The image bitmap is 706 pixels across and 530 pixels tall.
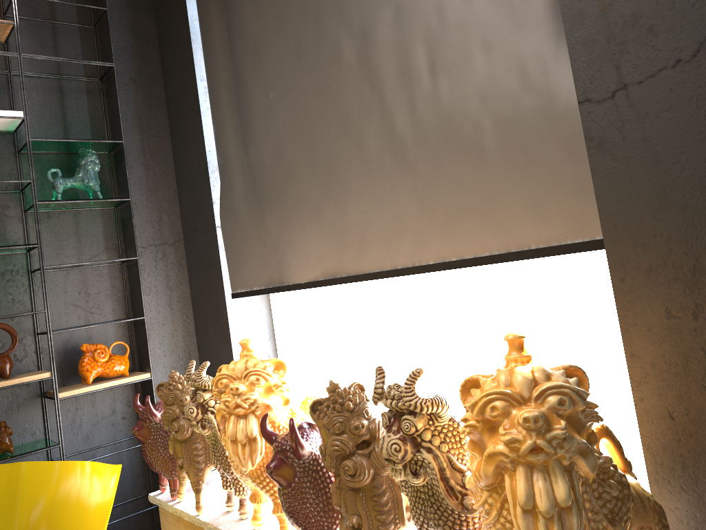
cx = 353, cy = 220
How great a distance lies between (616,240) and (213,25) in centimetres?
255

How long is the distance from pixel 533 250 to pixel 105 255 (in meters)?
2.66

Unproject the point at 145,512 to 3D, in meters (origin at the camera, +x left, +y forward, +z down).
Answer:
(1.19, 3.50, 1.67)

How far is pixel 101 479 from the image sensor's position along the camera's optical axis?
2.16 metres

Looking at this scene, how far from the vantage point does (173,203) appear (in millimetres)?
3720

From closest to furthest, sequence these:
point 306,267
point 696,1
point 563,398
point 563,398
point 696,1
point 306,267

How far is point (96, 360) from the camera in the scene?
327 centimetres

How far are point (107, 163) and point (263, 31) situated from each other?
1443 mm

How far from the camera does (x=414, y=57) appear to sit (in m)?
2.17

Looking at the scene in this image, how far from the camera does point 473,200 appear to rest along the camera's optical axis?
6.59 feet

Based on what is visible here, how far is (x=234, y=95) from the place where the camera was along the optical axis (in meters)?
3.19

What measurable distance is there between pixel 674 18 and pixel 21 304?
10.8ft

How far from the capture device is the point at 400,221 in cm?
227

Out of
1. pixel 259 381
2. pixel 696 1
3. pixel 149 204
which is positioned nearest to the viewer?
pixel 696 1

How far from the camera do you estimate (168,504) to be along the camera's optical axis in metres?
2.47

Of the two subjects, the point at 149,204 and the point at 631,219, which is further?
the point at 149,204

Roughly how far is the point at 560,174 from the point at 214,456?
1.56 m

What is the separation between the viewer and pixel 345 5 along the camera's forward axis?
2.44 m

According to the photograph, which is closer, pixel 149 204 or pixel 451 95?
pixel 451 95

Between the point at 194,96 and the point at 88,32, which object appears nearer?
the point at 194,96

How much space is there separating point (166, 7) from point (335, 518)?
3115 millimetres

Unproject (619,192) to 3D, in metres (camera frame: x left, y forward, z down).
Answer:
(-0.62, 1.41, -0.07)

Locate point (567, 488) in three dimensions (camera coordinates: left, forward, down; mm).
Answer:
(-368, 1045, 459)
